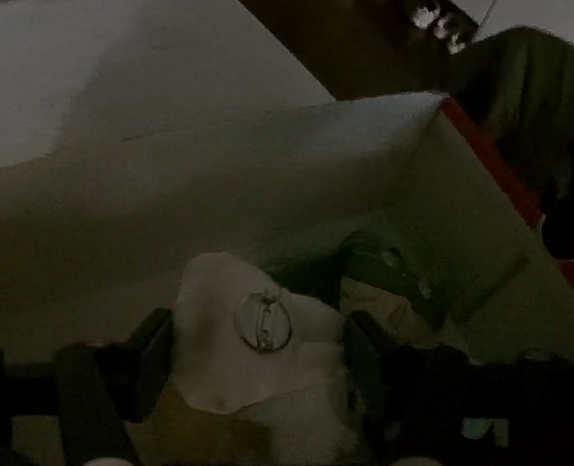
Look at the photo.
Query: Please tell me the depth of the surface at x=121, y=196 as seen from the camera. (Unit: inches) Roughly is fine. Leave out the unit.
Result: 9
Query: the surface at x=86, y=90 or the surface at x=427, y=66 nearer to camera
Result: surface at x=86, y=90
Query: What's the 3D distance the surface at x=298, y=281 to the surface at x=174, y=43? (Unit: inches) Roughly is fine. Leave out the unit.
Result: 10
